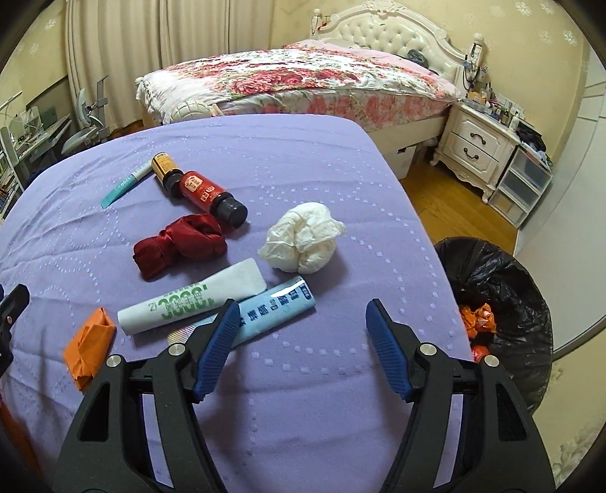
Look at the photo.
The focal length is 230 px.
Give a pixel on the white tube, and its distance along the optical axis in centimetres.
(189, 300), 11.8 centimeters

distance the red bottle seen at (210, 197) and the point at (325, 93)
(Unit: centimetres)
61.0 centimeters.

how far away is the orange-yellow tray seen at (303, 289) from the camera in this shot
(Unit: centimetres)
I can't answer that: there isn't an orange-yellow tray in the photo.

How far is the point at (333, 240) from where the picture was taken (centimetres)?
12.9 centimeters.

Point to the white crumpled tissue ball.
(303, 243)

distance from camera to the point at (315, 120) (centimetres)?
31.3 centimeters.

